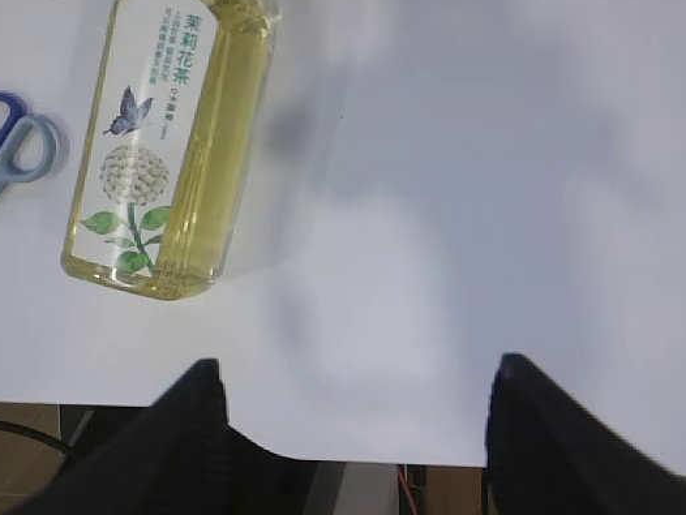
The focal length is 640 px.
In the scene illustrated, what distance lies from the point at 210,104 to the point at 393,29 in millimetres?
101

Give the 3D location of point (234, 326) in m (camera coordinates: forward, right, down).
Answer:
(0.330, -0.056, 0.035)

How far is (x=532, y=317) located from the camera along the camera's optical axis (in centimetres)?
31.0

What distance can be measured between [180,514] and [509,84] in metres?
0.262

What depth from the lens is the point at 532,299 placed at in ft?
1.016

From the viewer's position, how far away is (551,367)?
311 millimetres

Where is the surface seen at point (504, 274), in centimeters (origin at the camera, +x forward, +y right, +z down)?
(31.0, 7.9, 0.8)

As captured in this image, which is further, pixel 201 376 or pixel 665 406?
pixel 665 406

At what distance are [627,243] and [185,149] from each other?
207 mm

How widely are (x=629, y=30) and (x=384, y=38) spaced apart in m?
0.114

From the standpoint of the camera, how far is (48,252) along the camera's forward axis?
0.339 meters

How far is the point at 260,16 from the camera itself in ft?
0.961

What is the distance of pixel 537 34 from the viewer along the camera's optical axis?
0.982 ft

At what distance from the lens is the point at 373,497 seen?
85.2cm

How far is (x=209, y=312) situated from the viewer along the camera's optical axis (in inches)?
13.04

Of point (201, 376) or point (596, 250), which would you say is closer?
point (201, 376)

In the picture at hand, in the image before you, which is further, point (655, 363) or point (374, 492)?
point (374, 492)
